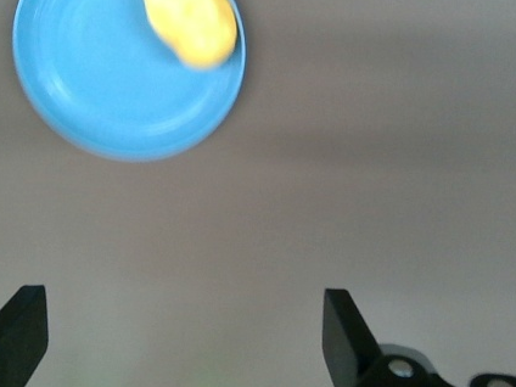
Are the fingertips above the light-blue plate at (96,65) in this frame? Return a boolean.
false

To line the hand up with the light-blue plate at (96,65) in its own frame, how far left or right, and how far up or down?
100 mm to the left, 85 mm up

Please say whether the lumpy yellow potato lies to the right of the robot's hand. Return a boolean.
false

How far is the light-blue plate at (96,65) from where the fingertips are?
about 307 mm

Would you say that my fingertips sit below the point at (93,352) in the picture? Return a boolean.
false

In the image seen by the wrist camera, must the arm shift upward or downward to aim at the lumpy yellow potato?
up

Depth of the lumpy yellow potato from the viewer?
about 365 mm

